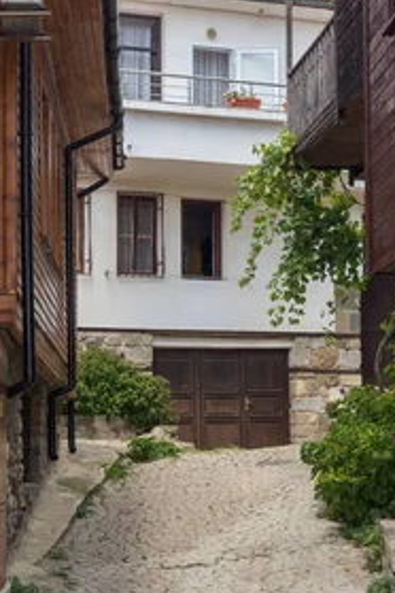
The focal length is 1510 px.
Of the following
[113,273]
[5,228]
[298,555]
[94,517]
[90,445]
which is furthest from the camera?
[113,273]

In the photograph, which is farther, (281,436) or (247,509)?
(281,436)

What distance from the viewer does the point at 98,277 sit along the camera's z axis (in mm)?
25503

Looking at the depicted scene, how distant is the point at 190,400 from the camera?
26.2m

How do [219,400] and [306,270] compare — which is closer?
[306,270]

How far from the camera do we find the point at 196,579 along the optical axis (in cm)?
1246

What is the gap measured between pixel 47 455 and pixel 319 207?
4.21m

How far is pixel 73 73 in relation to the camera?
47.2ft

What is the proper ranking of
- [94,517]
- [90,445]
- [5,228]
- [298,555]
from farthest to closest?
[90,445] → [94,517] → [298,555] → [5,228]

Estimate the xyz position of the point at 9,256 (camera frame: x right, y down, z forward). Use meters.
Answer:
(-1.27, -0.27, 10.24)

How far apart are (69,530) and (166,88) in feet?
43.6

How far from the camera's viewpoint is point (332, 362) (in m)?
26.7

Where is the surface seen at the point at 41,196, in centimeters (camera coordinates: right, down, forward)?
(-134, -85, 1295)

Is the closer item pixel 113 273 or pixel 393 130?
pixel 393 130

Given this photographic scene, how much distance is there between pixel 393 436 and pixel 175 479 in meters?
5.89

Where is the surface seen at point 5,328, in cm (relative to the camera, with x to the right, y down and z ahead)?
(-129, 21, 1022)

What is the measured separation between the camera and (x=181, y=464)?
20.0m

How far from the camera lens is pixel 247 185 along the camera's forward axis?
17.6 m

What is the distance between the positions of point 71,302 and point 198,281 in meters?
9.42

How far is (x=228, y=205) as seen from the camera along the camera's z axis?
87.1 feet

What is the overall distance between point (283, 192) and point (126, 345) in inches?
338

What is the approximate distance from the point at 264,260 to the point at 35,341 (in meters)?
15.5

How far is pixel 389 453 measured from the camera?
42.5 feet
